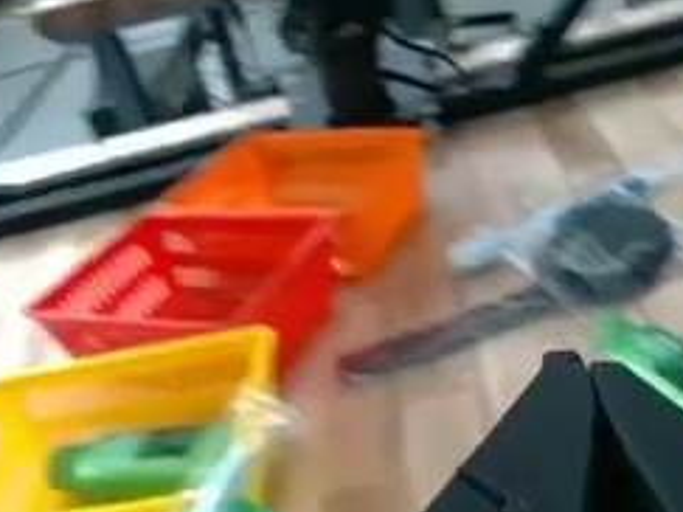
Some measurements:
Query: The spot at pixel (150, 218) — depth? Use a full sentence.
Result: The spot at pixel (150, 218) lies at roughly 63.4 centimetres from the camera.
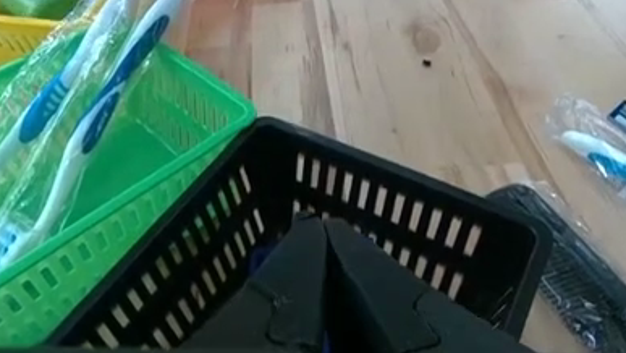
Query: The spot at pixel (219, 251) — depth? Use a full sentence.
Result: The spot at pixel (219, 251) lies at roughly 20.7 centimetres from the camera.
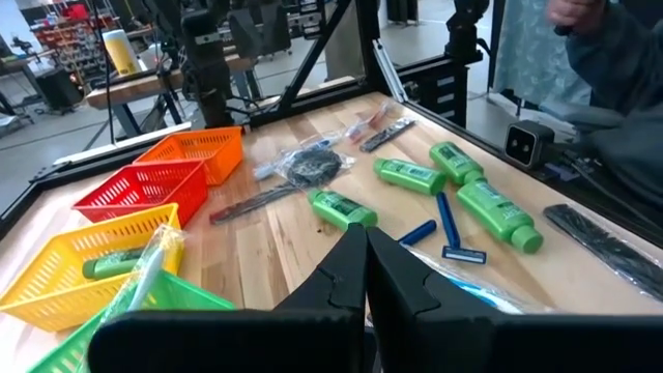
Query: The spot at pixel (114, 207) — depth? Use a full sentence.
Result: The spot at pixel (114, 207) lies at roughly 43.6 centimetres from the camera.
